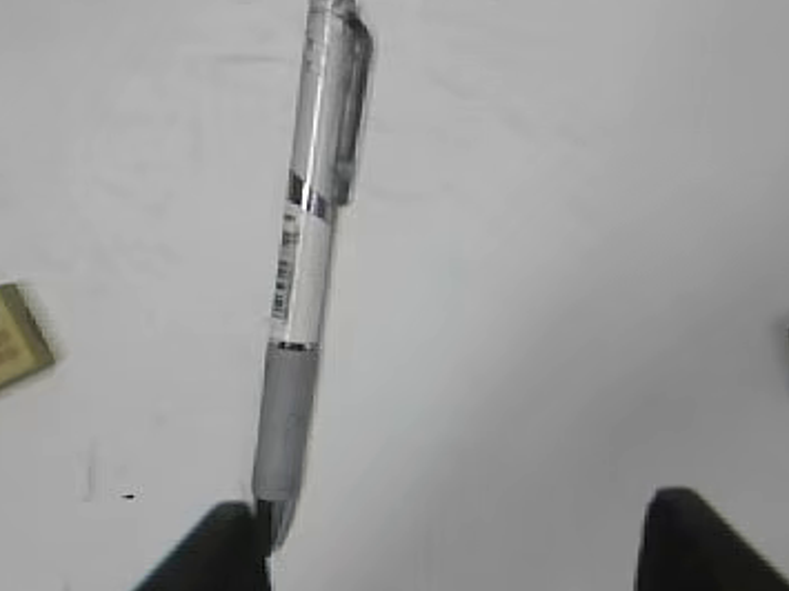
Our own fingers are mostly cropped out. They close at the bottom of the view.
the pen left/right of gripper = left
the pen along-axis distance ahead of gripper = 152 mm
